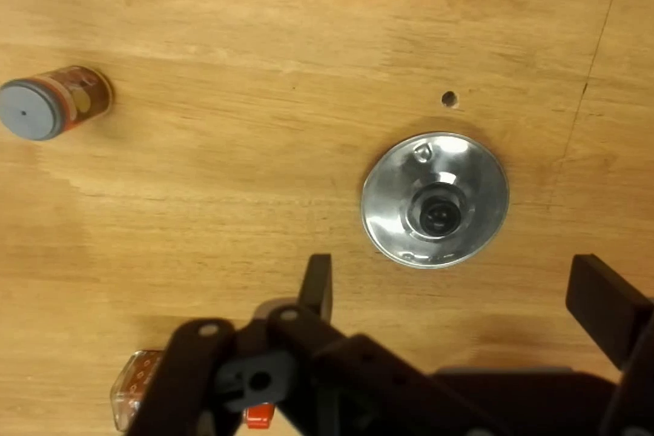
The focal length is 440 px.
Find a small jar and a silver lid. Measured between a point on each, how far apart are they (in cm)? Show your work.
Small jar: at (76, 100), depth ≈ 21.7 cm
Silver lid: at (402, 175), depth ≈ 27.1 cm
Offset in the image plane ≈ 16.6 cm
Depth offset = 27.1 - 21.7 = 5.4 cm
Distance = √(offset in the image plane² + depth offset²) = √(16.6² + 5.4²) = 17.5 cm
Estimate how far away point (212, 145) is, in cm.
26.9
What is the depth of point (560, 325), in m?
0.347
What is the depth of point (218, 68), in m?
0.249
